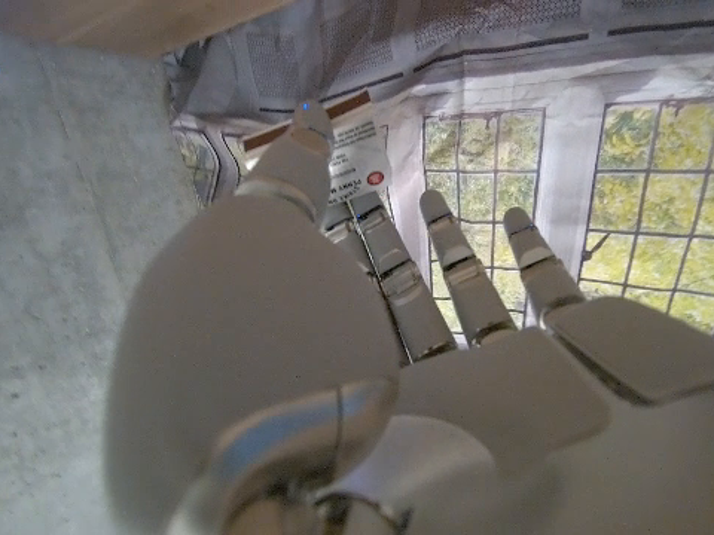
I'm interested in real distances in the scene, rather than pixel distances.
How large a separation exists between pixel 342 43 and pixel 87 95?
1.818 feet

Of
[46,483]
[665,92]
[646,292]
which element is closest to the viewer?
[665,92]

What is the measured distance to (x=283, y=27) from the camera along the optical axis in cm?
63.6

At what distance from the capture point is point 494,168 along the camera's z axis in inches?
16.91

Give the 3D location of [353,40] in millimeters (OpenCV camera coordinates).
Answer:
(-2, -331, 538)

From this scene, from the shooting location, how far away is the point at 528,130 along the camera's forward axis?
396 millimetres

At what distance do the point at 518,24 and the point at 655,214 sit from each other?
0.871ft

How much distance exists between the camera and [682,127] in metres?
0.327

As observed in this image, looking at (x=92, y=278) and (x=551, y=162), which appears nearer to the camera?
(x=551, y=162)

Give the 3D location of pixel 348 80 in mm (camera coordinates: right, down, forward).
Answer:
(-9, -277, 548)

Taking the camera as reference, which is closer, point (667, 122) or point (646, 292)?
point (667, 122)

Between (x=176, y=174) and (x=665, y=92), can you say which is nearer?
(x=665, y=92)

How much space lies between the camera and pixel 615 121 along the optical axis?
13.95 inches

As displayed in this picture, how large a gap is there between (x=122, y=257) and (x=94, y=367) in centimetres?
23.0

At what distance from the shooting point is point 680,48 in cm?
31.4

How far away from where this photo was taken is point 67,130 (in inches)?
28.83

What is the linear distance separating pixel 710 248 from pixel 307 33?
0.670 m

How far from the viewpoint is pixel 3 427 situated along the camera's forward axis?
0.705m

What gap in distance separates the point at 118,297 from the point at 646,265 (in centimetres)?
100.7

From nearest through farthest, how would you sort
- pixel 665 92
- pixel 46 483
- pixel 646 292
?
pixel 665 92 → pixel 646 292 → pixel 46 483

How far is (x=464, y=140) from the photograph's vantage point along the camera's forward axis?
17.29 inches

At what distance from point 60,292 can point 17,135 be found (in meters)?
0.274

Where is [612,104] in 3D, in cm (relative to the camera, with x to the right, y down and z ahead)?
(29.3, -17.1, 35.1)
